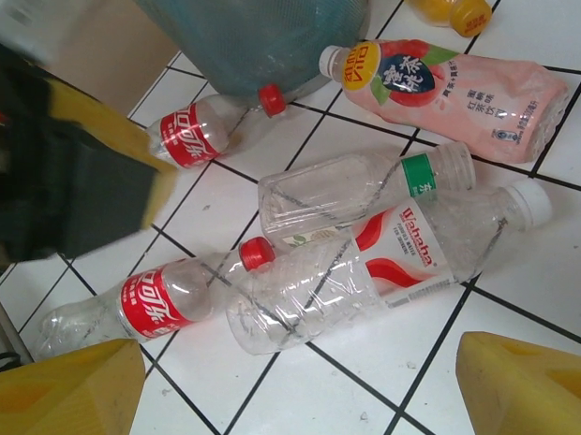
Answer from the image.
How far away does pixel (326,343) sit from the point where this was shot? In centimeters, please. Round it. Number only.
29
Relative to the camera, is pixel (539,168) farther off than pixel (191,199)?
no
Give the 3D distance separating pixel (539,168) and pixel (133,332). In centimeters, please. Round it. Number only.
35
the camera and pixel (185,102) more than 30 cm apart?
yes
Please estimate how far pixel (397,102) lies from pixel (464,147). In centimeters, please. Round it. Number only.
7
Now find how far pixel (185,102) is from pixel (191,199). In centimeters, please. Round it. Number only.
16
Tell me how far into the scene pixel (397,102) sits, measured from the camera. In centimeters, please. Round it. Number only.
30
